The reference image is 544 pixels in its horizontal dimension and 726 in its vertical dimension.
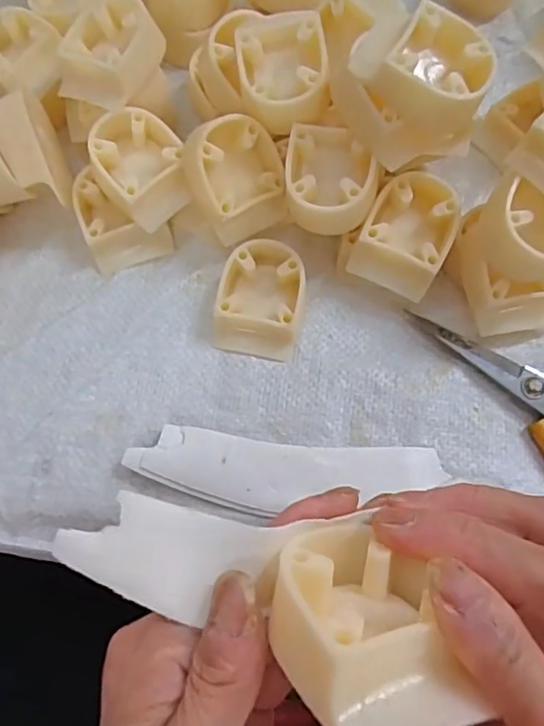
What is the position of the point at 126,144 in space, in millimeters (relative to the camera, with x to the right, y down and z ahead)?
(-81, -123, 318)

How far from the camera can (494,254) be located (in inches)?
11.21

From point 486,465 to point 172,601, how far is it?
0.191m

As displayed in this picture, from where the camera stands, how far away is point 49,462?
0.949 ft

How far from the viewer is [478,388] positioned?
0.303 metres

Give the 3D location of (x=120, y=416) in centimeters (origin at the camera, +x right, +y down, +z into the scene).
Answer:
(-8.0, 2.8, 29.8)

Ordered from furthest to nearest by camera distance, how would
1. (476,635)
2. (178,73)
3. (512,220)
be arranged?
1. (178,73)
2. (512,220)
3. (476,635)

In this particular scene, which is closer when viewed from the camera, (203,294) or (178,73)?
(203,294)

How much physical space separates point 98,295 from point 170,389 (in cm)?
7.1

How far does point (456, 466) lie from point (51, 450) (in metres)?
0.208

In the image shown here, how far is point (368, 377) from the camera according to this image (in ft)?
0.999

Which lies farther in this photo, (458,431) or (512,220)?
(458,431)

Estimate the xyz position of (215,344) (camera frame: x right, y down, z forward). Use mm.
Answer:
(-31, -10, 313)

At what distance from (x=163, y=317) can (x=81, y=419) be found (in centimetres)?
7.1

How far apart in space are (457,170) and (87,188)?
8.80 inches

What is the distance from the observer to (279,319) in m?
0.302

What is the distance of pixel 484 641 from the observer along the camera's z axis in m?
0.126

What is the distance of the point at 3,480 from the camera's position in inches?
11.31

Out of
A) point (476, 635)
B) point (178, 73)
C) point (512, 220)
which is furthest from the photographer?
point (178, 73)

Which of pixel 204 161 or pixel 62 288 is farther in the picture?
pixel 62 288

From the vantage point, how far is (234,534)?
0.160m

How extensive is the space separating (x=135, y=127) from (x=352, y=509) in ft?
0.801

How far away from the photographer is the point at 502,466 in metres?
0.290
